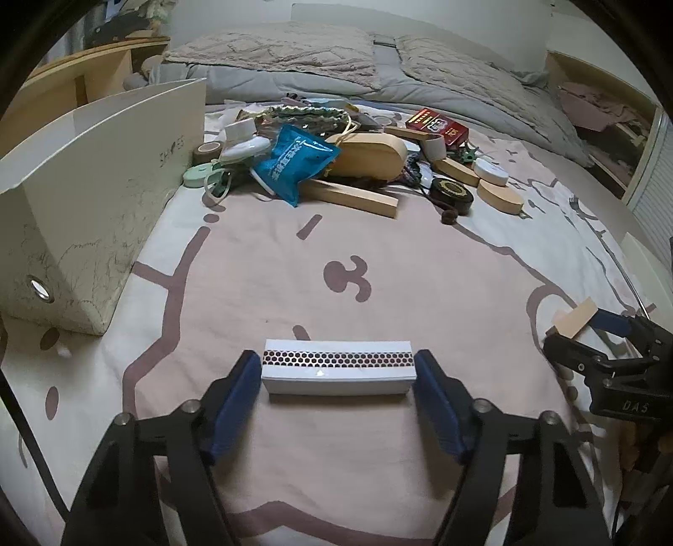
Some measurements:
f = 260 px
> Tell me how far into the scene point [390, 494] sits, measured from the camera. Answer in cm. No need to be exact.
Depth: 8 cm.
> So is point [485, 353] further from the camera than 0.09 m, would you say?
Yes
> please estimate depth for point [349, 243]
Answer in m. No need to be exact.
Its depth is about 0.18 m.
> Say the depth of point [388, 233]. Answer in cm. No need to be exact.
Estimated at 19 cm.
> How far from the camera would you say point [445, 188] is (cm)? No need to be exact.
The camera is 23 cm from point [445, 188].
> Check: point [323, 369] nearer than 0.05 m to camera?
No
